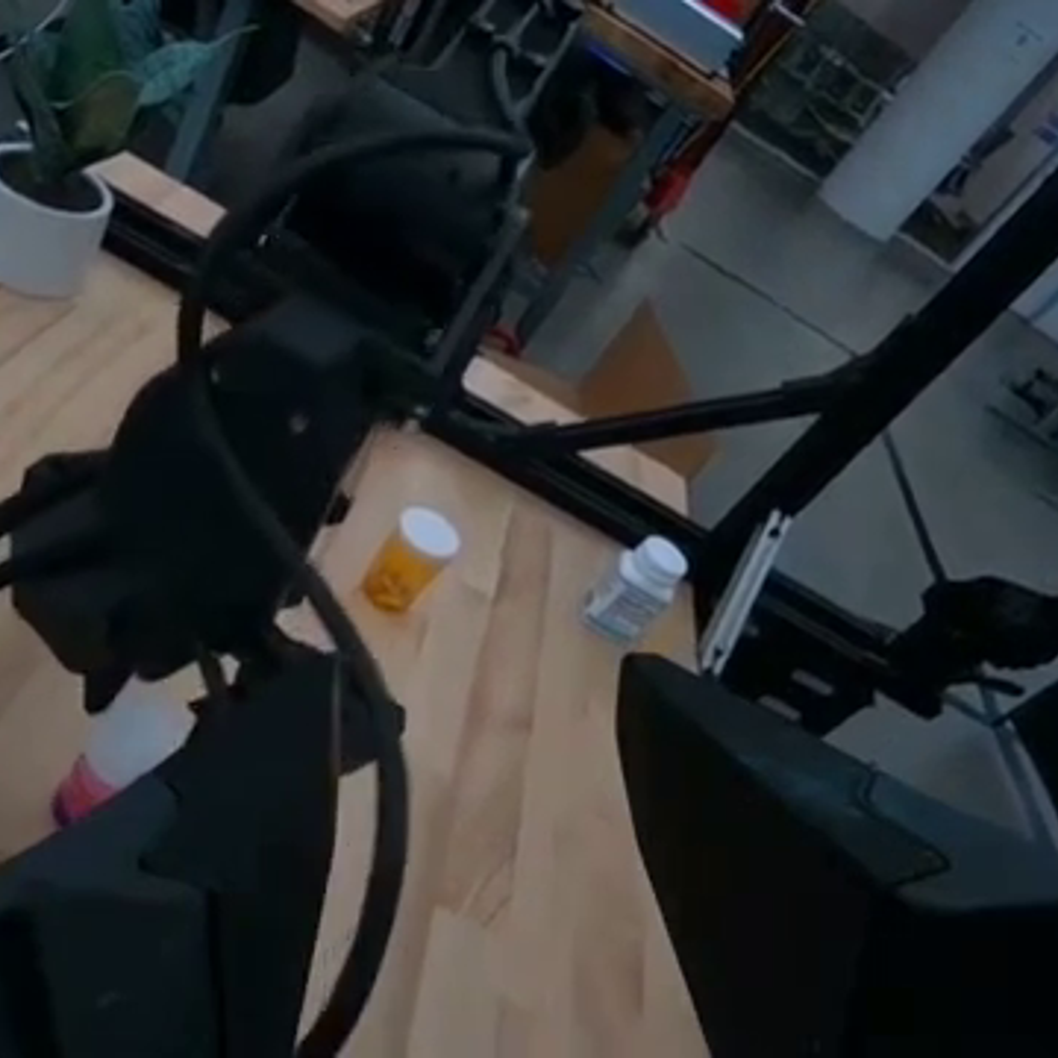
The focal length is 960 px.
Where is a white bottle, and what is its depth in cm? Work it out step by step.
Position in the image: (636, 592)
Edge pixels: (600, 634), (674, 543)
Apparent span = √((674 - 600)² + (634 - 543)²) = 117 px
True span ≈ 9.5 cm
Distance = focal length × true span / apparent span = 960 × 9.5 / 117 = 77.9 cm
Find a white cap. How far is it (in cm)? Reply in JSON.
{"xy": [427, 530], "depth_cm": 64.7}
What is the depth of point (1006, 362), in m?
5.549
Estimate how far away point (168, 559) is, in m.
0.273
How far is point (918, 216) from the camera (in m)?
5.016
